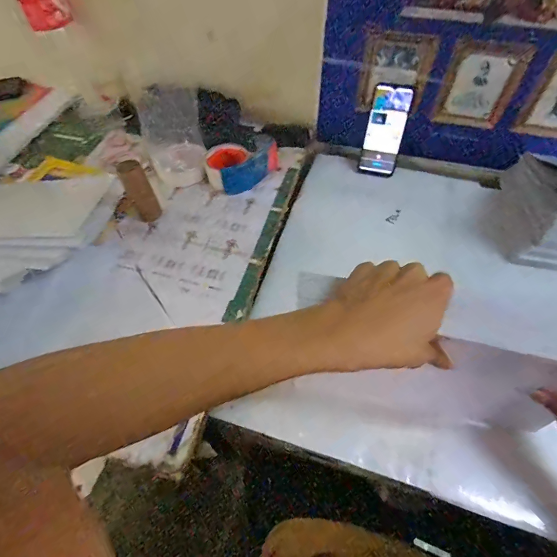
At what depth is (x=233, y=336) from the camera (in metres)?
0.25

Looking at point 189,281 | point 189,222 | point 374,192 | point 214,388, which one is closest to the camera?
point 214,388

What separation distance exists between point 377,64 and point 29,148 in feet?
2.44

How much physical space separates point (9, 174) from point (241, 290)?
0.56 m

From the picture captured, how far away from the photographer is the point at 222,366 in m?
0.24

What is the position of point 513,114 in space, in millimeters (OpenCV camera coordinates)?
(441, -308, 660)

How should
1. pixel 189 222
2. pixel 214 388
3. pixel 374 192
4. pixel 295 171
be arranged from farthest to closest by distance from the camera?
pixel 374 192
pixel 295 171
pixel 189 222
pixel 214 388

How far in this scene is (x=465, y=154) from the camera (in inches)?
28.64

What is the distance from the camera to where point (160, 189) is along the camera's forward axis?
687mm

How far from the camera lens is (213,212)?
643 millimetres

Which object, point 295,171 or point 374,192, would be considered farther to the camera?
point 374,192

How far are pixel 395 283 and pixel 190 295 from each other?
1.158ft

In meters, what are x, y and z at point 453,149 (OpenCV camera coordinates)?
(0.363, -0.269, 0.730)

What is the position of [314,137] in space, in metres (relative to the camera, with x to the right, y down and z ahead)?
(0.080, -0.310, 0.774)

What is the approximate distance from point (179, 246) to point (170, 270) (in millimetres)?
51

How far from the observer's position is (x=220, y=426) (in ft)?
1.51

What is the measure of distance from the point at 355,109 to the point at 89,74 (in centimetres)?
60.6

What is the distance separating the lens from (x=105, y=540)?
311mm

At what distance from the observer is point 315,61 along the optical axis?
0.68 metres

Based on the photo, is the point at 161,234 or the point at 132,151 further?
the point at 132,151

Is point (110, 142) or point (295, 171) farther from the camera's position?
point (110, 142)

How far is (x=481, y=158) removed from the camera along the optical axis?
0.72 meters

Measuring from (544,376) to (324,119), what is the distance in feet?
2.14
